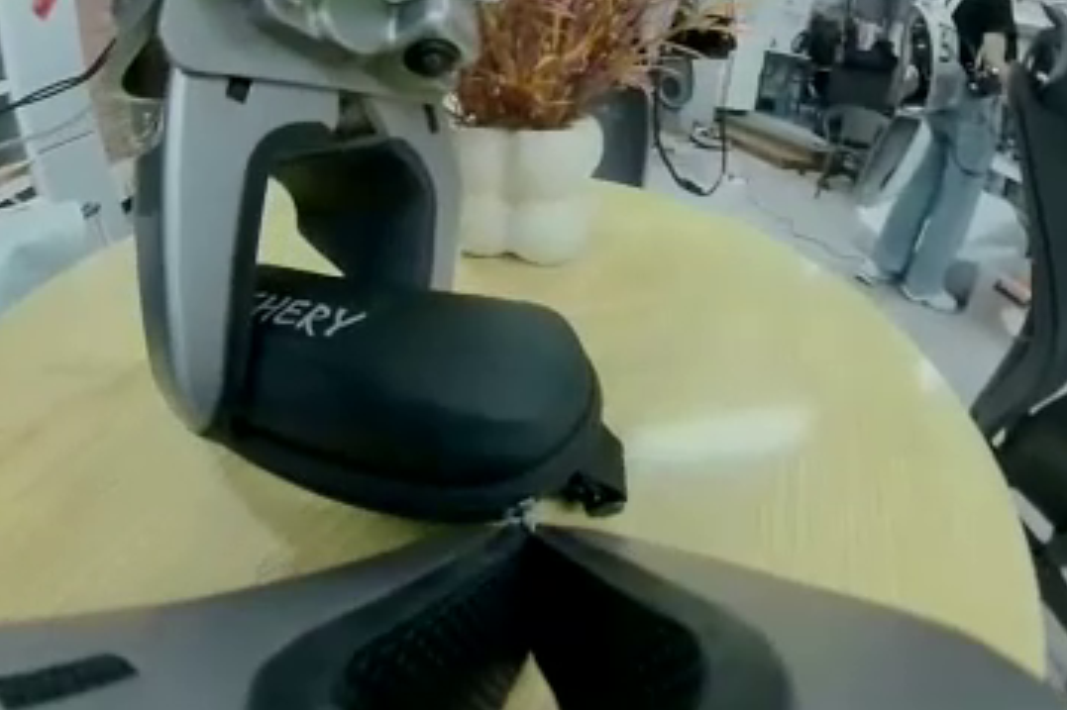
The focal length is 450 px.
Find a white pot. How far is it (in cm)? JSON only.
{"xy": [527, 197], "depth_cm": 24.0}
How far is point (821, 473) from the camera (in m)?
0.142
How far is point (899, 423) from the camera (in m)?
0.159
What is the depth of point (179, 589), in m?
0.101
